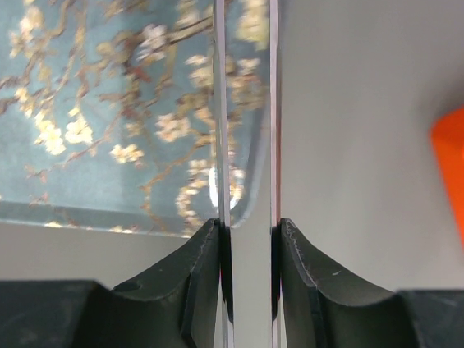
The side offset from the fingertips to the orange box at pixel x=461, y=133 works out to one hundred sixty-six millimetres to the right.
The fingertips would draw even with the orange box at pixel x=461, y=133 after a forward move of one hundred thirteen millimetres.
The Euclidean distance from the gripper fingertips to the tray at pixel x=98, y=123 is one hundred seventy-three millimetres.
